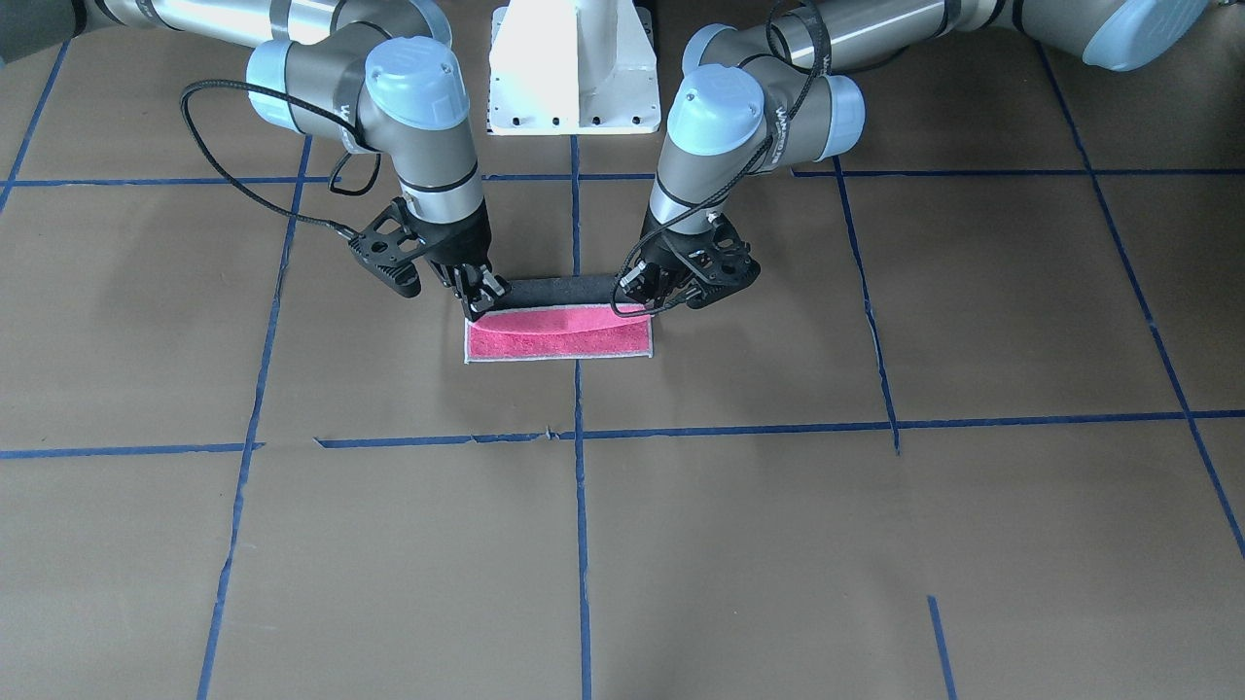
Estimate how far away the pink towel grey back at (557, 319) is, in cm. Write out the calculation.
Edges: (556, 276), (558, 362)
True size ≈ 11.8 cm
Size in the image = √((558 - 556)² + (362 - 276)²) = 86 px
Focal length ≈ 670 px
Distance = focal length · true size / size in the image = 670 · 11.8 / 86 = 91.9 cm
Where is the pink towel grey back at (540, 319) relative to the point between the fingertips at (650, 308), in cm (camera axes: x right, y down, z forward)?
-14.2, 1.3, 1.2
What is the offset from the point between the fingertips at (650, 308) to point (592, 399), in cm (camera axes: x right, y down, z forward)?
-7.3, 11.5, -0.8
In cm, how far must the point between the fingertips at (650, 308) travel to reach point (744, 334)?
13.9
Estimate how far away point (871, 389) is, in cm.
87.9
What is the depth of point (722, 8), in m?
1.152
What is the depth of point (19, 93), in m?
1.012
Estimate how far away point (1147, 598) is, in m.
0.782
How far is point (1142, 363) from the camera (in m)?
0.915
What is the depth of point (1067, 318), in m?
0.932
